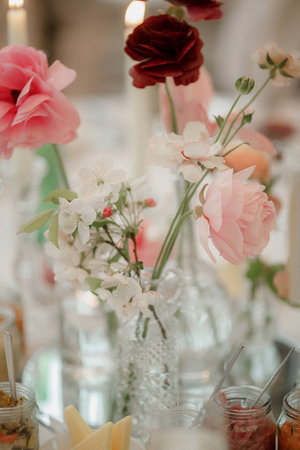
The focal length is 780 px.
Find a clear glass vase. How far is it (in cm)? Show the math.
Location: (200, 316)
Endpoints: (182, 181), (206, 398)
Size in pixels = sqrt((206 - 182)^2 + (398 - 181)^2) = 218 px
True size ≈ 24.8 cm
Distance from the camera = focal length * true size / size in pixels = 780 * 24.8 / 218 = 88.7 cm
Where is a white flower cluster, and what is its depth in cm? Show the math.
Location: (100, 239)
Endpoints: (90, 169), (118, 316)
Size in pixels = sqrt((118 - 90)^2 + (316 - 169)^2) = 150 px
True size ≈ 12.8 cm
Distance from the camera = focal length * true size / size in pixels = 780 * 12.8 / 150 = 66.6 cm
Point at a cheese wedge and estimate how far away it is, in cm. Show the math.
Location: (76, 426)
Endpoints: (69, 406), (81, 440)
Size in pixels = sqrt((81 - 69)^2 + (440 - 406)^2) = 36 px
True size ≈ 3.1 cm
Distance from the camera = focal length * true size / size in pixels = 780 * 3.1 / 36 = 67.2 cm
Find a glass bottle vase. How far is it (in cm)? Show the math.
Location: (148, 360)
Endpoints: (135, 437), (164, 276)
Size in pixels = sqrt((164 - 135)^2 + (437 - 276)^2) = 164 px
True size ≈ 16.0 cm
Distance from the camera = focal length * true size / size in pixels = 780 * 16.0 / 164 = 76.1 cm
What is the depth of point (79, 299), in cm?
93.9
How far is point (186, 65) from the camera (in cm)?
69.9
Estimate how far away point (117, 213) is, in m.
0.691
